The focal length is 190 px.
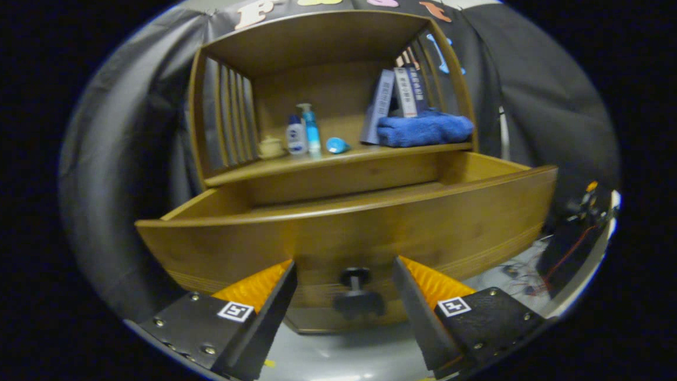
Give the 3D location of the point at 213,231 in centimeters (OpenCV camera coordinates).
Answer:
(-11.3, 4.1, 14.3)

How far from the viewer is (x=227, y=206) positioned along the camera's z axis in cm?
32.8

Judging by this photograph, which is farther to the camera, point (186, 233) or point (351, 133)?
point (351, 133)

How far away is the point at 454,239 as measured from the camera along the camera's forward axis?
0.491 feet

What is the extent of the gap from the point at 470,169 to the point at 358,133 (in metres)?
0.42

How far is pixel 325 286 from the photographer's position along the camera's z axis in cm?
15.9

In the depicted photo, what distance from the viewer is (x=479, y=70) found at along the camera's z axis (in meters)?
0.59

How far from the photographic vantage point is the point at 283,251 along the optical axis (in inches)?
5.80

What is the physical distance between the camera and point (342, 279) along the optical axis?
155 millimetres

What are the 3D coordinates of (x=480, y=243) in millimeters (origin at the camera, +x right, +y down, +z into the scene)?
(148, 64, 154)

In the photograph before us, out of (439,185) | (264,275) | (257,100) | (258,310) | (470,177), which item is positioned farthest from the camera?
(257,100)

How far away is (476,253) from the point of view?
15.7 centimetres

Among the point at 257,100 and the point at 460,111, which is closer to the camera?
the point at 460,111

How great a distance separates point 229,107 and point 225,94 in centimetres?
4.7

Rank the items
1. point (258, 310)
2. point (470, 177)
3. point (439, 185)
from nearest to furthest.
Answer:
point (258, 310)
point (470, 177)
point (439, 185)

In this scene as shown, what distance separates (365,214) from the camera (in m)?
0.14

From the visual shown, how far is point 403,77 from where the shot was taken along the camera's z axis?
1.365 ft

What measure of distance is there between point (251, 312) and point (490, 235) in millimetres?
221

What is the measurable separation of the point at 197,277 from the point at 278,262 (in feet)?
0.42

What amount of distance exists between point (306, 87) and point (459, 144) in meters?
0.53

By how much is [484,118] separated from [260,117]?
1.03 m

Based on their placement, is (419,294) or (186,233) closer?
(419,294)

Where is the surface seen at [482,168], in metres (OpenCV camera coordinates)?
(0.246, -0.043, 0.261)
